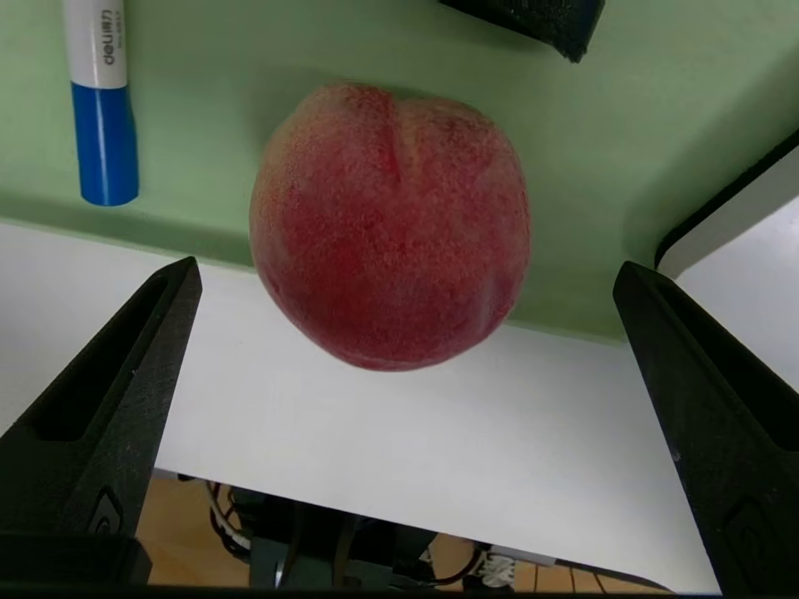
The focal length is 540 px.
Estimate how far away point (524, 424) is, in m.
0.221
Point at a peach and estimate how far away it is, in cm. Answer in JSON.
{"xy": [389, 202], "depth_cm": 10.4}
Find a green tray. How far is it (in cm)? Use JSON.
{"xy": [637, 126], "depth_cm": 14.9}
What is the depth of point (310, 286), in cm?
11.2
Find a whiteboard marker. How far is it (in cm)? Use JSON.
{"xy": [97, 38], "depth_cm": 14.6}
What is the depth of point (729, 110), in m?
0.143
